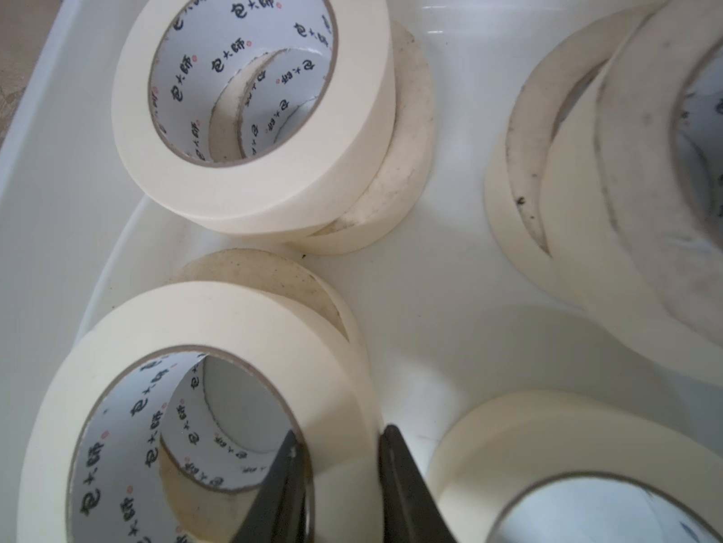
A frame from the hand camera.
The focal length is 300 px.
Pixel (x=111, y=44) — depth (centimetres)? 12 cm
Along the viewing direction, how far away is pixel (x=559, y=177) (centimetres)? 11 cm
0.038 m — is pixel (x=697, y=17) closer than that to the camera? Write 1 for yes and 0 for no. 0
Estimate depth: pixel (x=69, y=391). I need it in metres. 0.09 m
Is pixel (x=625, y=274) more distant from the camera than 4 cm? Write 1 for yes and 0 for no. 1
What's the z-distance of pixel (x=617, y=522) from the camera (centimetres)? 13 cm
